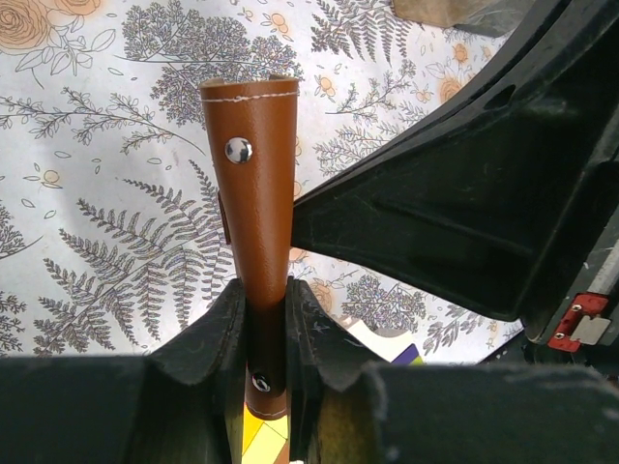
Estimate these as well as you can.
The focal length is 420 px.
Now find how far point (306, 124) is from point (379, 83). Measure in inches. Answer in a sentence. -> Point (306, 124) lies at a distance from point (379, 83) of about 3.6 inches.
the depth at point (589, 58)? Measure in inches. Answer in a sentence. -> The depth of point (589, 58) is 4.2 inches.
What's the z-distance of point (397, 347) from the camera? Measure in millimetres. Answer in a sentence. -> Point (397, 347) has a depth from the camera of 295 millimetres.
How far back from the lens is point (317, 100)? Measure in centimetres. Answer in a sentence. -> The camera is separated from point (317, 100) by 32.6 centimetres.
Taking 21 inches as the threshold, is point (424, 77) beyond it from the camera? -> no
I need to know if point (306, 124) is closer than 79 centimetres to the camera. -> yes
